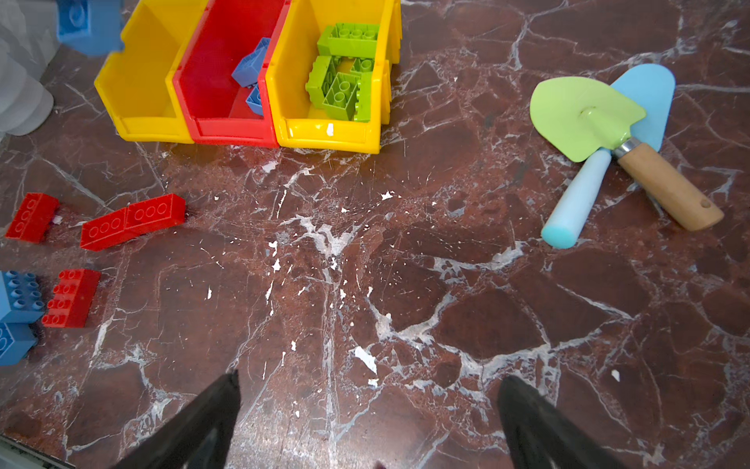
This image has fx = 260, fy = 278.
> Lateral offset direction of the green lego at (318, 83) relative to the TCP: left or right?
left
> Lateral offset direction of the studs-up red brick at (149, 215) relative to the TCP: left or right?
left
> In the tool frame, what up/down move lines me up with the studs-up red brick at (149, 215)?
3.9 cm down
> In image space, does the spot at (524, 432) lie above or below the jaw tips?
below
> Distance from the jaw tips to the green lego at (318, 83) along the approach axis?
29.7 cm
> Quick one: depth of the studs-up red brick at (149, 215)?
32.8 cm
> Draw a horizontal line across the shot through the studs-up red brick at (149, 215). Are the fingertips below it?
yes
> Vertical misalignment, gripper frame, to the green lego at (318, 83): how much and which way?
9.8 cm up
